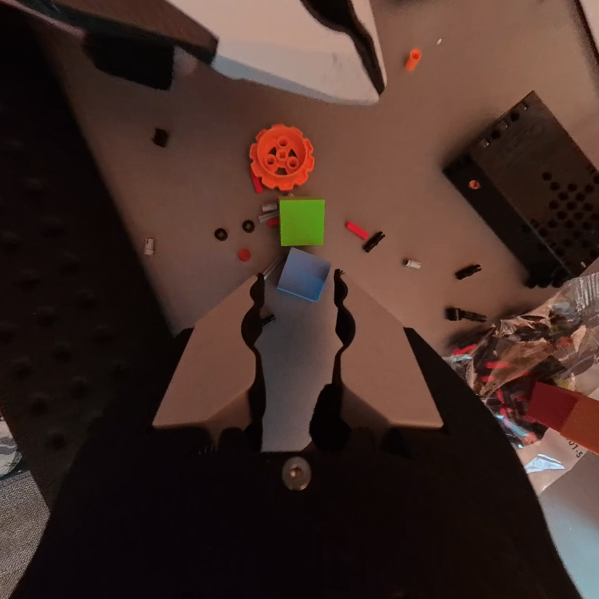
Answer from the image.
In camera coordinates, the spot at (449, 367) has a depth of 0.077 metres.
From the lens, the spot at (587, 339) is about 0.173 metres away.
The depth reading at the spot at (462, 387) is 0.072 metres.
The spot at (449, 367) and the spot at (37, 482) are 0.218 metres apart.
